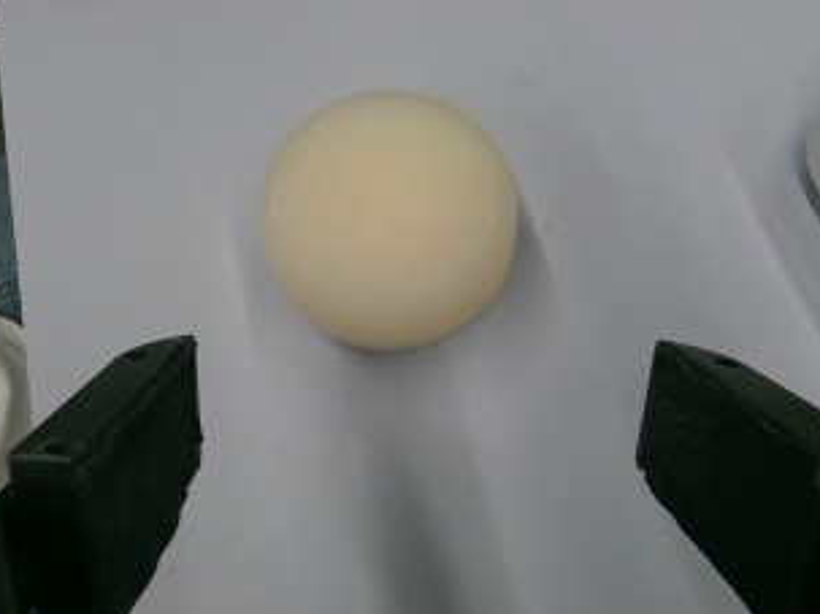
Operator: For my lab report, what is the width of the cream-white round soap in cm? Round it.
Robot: 6
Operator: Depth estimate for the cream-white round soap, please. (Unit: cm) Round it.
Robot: 14
